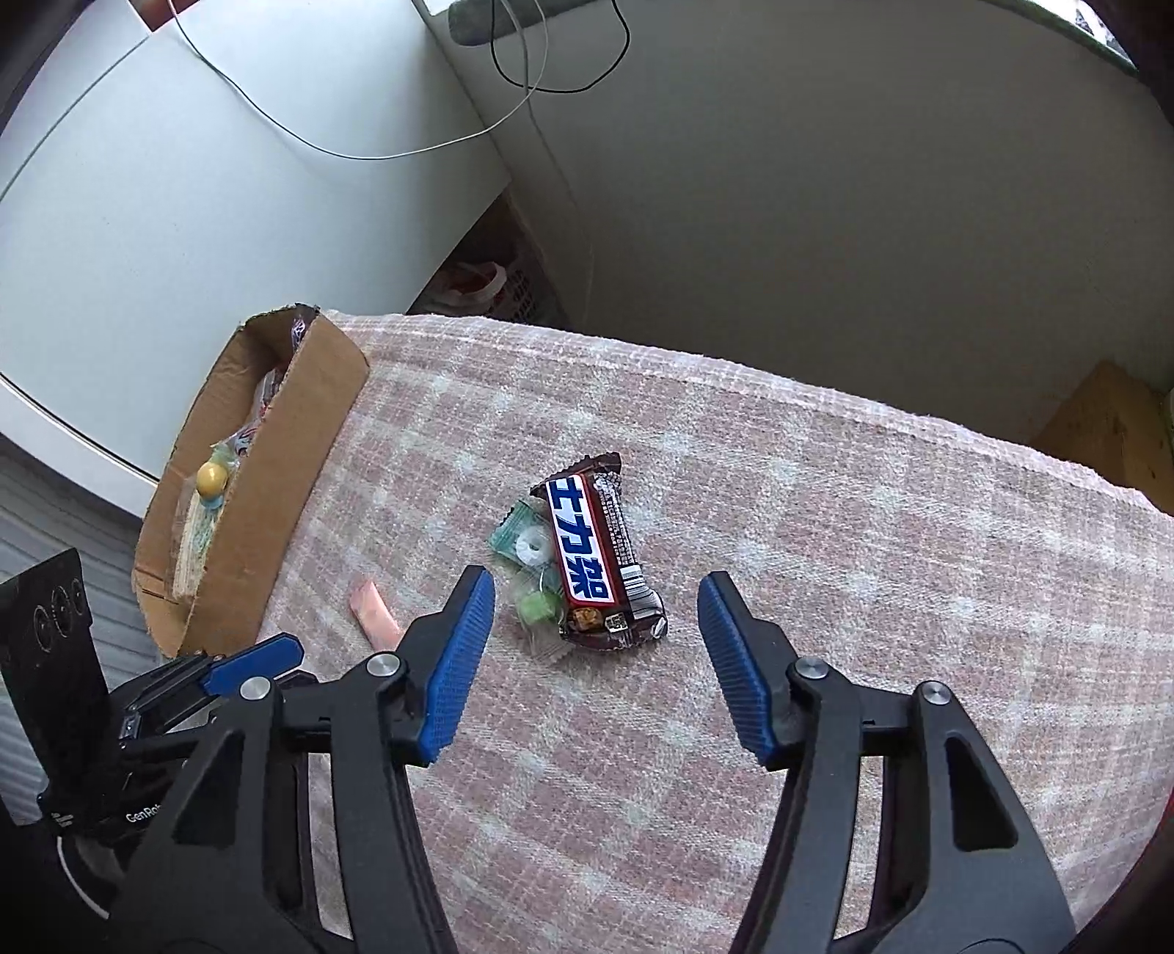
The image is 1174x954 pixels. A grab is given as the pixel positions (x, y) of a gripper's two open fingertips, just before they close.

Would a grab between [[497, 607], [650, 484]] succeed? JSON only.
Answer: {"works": true}

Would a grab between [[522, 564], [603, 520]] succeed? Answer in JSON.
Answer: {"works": false, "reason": "too_narrow"}

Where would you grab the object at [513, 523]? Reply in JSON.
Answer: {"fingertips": [[500, 583], [659, 543]]}

